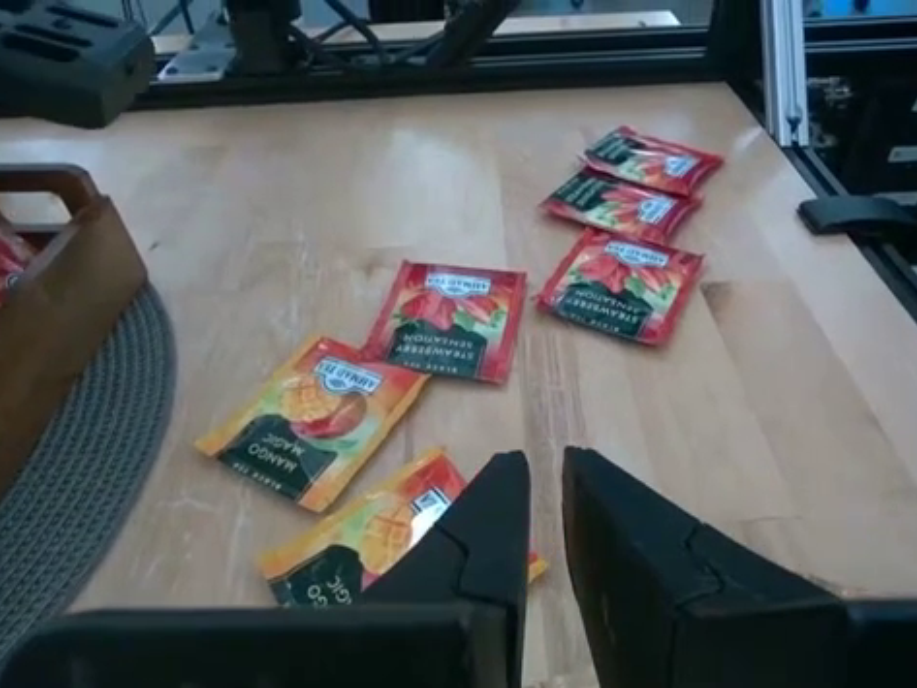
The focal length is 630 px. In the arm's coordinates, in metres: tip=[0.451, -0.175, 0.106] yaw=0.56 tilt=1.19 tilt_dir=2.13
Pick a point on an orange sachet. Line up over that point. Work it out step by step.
Orange sachet: at (371, 543)
Where the gripper would land: below the picture
Offset right in the picture ≈ -0.047 m
Offset up in the picture ≈ 0.049 m
Picture right, in the arm's axes = (cos(yaw), sin(yaw)) = (cos(0.56), sin(0.56)) = (0.847, 0.531)
Picture up, in the arm's axes = (-sin(yaw), cos(yaw)) = (-0.531, 0.847)
Move = offset right * picture right + offset up * picture up = -0.047 * (0.847, 0.531) + 0.049 * (-0.531, 0.847) = (-0.066, 0.017) m
Goal = tip + move = (0.451, -0.175) + (-0.066, 0.017) = (0.385, -0.158) m
Distance to move = sqrt((-0.066)^2 + 0.017^2) = 0.068 m
Lined up already (within 0.02 m)? 0.068 >= 0.02, so no
